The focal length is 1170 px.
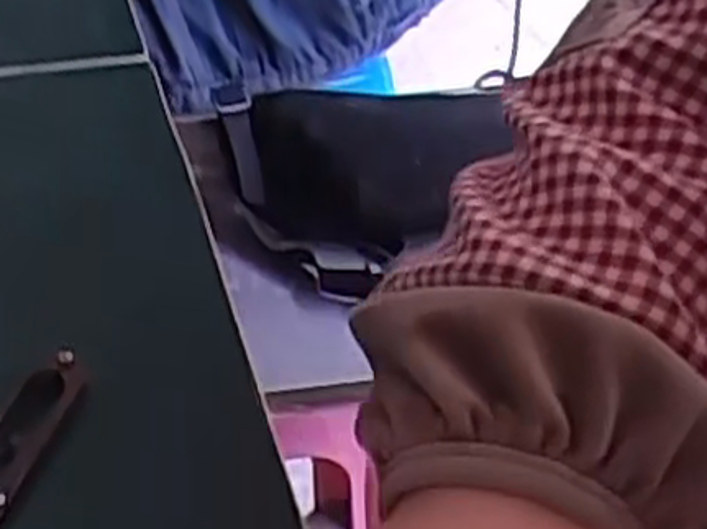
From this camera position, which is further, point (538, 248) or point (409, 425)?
point (538, 248)

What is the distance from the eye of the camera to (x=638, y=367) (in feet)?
0.859

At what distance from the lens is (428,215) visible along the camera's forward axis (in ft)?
3.070

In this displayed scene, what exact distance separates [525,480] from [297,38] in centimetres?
94.0

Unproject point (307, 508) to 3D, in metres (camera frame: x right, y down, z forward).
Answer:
(-0.053, 0.281, 1.339)

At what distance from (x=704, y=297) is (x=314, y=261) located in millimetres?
616

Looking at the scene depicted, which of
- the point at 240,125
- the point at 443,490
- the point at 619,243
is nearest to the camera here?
the point at 443,490

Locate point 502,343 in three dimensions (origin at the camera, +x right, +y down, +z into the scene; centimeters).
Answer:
(3.3, 1.8, 26.4)

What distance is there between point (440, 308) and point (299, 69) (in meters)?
0.930

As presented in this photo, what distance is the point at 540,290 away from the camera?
11.14 inches

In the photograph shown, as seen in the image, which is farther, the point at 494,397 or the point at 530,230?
the point at 530,230

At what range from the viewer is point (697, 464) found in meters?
0.261

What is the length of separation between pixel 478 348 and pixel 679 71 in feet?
0.361

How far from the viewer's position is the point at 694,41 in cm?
32.5

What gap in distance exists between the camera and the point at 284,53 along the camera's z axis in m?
1.152

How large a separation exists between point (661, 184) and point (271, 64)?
0.889 metres

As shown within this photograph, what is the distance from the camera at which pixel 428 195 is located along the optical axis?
0.929 meters

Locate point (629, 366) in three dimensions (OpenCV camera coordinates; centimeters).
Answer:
(6.0, 2.2, 26.1)

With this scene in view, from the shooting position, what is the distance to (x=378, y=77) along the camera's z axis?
1270 millimetres

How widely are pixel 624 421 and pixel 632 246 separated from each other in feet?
0.153

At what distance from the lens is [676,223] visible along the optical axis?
0.295 meters

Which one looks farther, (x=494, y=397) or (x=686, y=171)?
(x=686, y=171)

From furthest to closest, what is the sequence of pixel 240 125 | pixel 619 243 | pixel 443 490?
pixel 240 125 → pixel 619 243 → pixel 443 490
